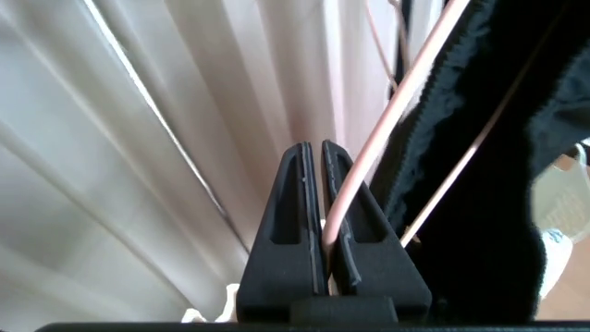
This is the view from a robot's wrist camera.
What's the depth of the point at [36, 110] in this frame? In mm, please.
It's roughly 474 millimeters from the lens.
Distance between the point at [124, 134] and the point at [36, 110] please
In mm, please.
It comes to 137 millimeters.
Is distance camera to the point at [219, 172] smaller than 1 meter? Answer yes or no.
yes
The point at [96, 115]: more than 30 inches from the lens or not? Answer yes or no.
no
